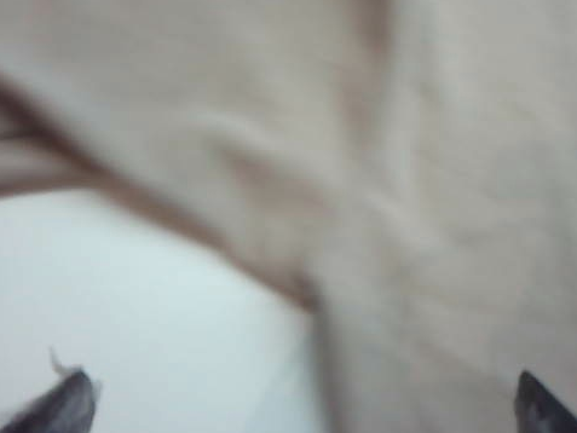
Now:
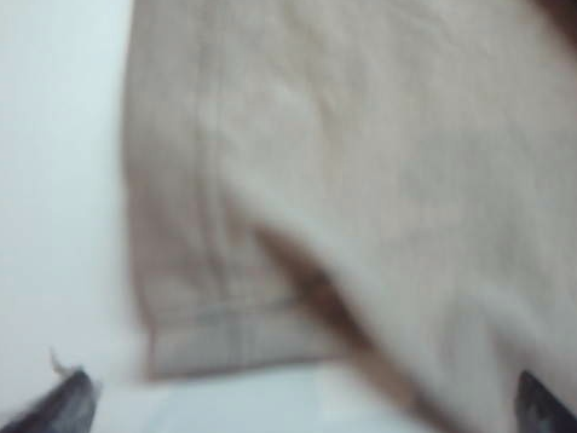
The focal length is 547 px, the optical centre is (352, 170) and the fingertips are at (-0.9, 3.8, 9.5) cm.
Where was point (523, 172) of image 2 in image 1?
[257, 32]
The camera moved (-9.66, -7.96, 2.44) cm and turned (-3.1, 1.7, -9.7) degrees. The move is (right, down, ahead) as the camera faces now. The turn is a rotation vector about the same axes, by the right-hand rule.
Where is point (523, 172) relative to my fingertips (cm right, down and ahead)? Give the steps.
Match in image 1: (257, 32)
Lens distortion: small
With the camera's turn undone = (257, 32) rotated by (3.1, -1.7, 9.7) degrees = (266, -16)
Disparity in x = 266 − 523 = -257 px
Pixels from centre = 266 − 352 = -86 px
Depth = (focal length × move right − pixels from centre × move ahead) / disparity = (547 × (-9.66) − (-86) × 2.44) / (-257) = (-5284.02 − (-209.84)) / (-257) = -5074.18 / (-257) = 19.7 cm
Right of the camera = (x − centre x) × depth / focal length = (523 − 352) × 19.7 / 547 = 6.2 cm
Down from the camera = (y − centre y) × depth / focal length = (172 − 170) × 19.7 / 547 = 0.1 cm
From the fingertips = (right, down, depth) − fingertips = (6.2, 0.1, 19.7) − (-0.9, 3.8, 9.5) = (7.1, -3.7, 10.2) cm
Between the fingers? no
